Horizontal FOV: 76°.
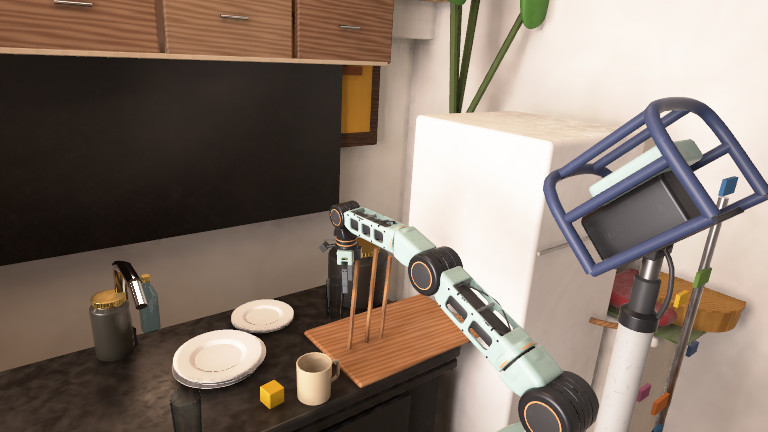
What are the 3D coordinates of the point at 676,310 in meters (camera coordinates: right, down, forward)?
(1.147, 0.371, 1.947)

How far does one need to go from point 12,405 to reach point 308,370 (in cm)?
78.6

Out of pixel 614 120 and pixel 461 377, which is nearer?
pixel 461 377

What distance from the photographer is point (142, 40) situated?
2.00m

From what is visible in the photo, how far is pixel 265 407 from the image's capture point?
1.37 meters

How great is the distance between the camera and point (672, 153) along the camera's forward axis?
61.5cm

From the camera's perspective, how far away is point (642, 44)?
2.14m

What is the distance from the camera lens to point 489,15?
2.76 meters

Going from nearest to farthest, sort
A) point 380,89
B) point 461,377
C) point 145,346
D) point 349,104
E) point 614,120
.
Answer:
1. point 145,346
2. point 461,377
3. point 614,120
4. point 349,104
5. point 380,89

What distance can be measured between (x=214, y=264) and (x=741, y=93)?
2638 mm

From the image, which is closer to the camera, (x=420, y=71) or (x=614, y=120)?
(x=614, y=120)

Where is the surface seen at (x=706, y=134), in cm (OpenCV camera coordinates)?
(129.7, -32.8, 199.5)

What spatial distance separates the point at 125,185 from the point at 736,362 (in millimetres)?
2784

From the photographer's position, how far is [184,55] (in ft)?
6.92

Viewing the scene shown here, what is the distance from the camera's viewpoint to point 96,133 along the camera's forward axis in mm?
2210

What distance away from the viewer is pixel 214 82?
8.056 ft

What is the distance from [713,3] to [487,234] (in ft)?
4.20

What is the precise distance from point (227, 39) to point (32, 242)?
1.24 m

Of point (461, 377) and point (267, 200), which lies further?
point (267, 200)

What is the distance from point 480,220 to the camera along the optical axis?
1.73 m

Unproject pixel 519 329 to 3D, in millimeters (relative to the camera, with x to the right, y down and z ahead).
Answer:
(299, 250, 1094)

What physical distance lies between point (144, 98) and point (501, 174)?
5.504ft

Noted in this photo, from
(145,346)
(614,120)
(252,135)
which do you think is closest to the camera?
(145,346)
